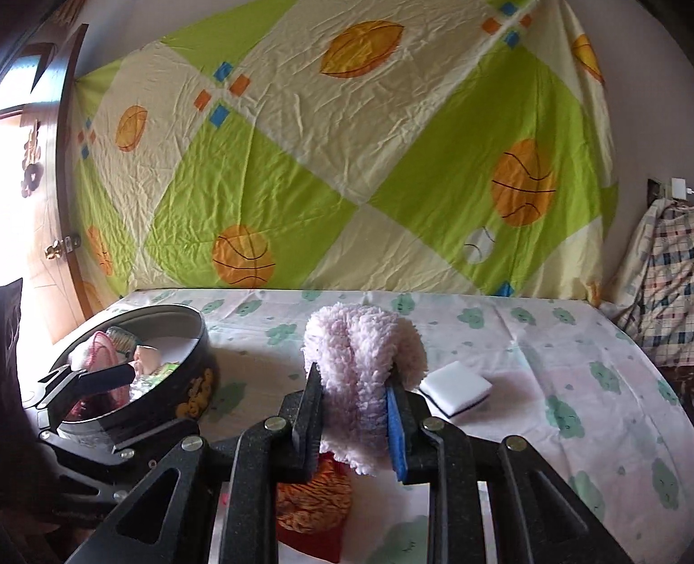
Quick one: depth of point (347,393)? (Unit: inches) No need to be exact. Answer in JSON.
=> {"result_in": 4}
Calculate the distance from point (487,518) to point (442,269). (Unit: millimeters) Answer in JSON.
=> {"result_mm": 429}
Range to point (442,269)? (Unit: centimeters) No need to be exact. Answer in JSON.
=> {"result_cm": 49}
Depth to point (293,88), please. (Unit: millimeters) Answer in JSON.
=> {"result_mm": 388}
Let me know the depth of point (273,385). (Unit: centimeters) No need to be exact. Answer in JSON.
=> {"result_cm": 30}
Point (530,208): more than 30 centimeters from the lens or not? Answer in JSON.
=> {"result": true}
